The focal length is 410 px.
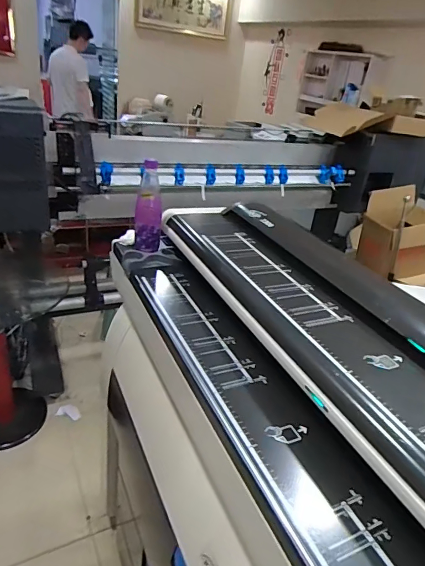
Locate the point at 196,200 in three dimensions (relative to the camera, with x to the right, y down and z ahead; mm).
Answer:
(-87, -438, 2159)

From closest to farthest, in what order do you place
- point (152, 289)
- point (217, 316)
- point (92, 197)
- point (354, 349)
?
point (354, 349), point (217, 316), point (152, 289), point (92, 197)

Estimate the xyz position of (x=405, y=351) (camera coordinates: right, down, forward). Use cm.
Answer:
(29.3, 10.4, 61.4)

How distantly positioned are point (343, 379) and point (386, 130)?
2.201m

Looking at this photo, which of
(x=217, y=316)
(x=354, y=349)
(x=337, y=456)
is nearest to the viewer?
(x=337, y=456)

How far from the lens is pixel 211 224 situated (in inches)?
41.18

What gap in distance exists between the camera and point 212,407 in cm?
61.0

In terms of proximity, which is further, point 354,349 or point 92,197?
point 92,197

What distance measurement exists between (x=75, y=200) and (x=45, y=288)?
52.5 cm

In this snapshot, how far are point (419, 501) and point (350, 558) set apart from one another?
94mm

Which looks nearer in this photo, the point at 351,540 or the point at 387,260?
the point at 351,540

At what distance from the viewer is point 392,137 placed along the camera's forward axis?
2.377 meters

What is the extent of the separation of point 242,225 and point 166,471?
602 mm

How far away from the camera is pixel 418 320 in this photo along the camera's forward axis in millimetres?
667

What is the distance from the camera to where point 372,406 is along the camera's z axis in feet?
1.652

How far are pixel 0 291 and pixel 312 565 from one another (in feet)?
7.733

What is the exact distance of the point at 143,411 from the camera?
40.91 inches

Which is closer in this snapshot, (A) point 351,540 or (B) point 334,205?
(A) point 351,540

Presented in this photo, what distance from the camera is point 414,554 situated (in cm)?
43.6

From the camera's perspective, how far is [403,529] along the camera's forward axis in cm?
45.7

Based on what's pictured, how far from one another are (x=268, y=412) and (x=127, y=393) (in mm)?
643

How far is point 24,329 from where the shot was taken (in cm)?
262.5

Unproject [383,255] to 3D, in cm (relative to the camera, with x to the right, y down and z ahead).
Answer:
(103.6, -16.6, 244.9)
